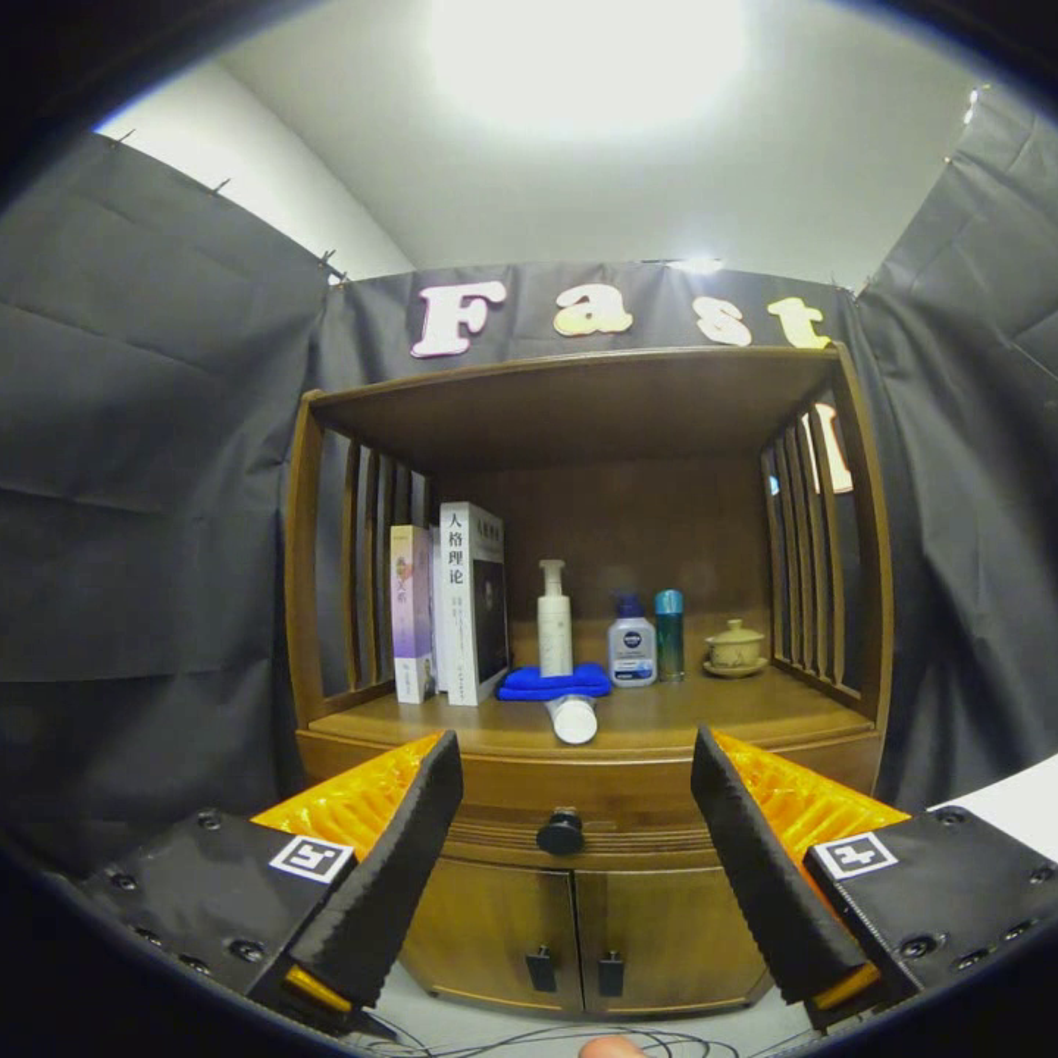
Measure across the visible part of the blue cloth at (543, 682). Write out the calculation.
True span ≈ 12.9 cm
Edge pixels: (501, 685), (608, 679)
Apparent span = √((608 - 501)² + (685 - 679)²) = 107 px
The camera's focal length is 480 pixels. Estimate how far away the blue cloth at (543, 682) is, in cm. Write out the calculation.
Distance from the camera = focal length · true span / apparent span = 480 · 12.9 / 107 = 57.9 cm
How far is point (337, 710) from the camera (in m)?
0.447
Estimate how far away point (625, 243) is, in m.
2.059
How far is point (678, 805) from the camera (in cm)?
33.7
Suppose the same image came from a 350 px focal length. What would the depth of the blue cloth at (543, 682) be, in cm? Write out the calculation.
Distance from the camera = focal length · true span / apparent span = 350 · 12.9 / 107 = 42.2 cm
